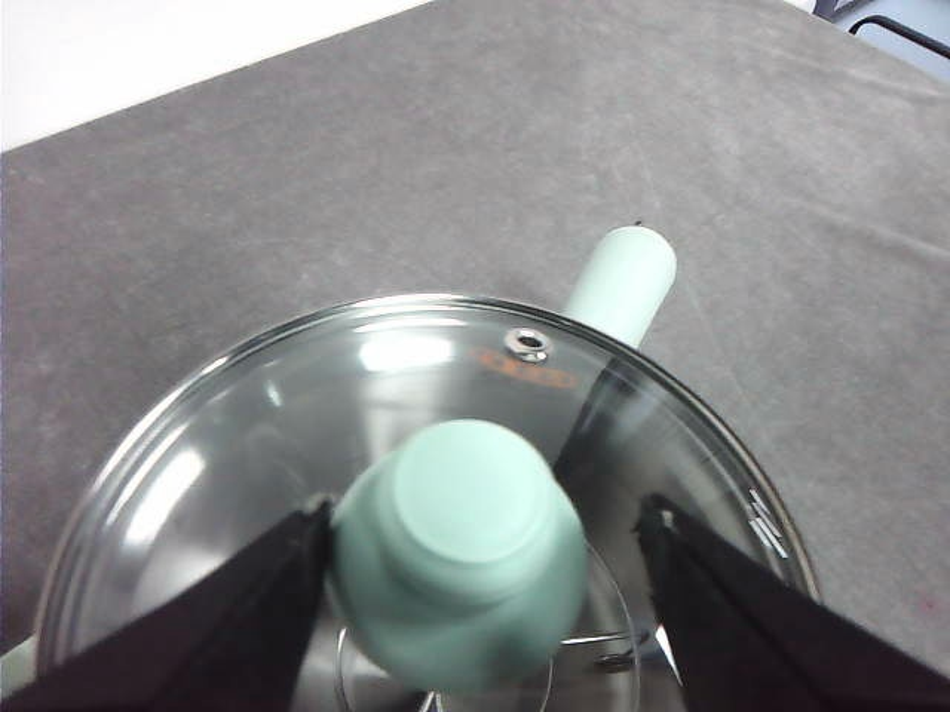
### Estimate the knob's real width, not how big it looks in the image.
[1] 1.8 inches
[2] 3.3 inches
1

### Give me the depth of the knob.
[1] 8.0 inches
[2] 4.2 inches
2

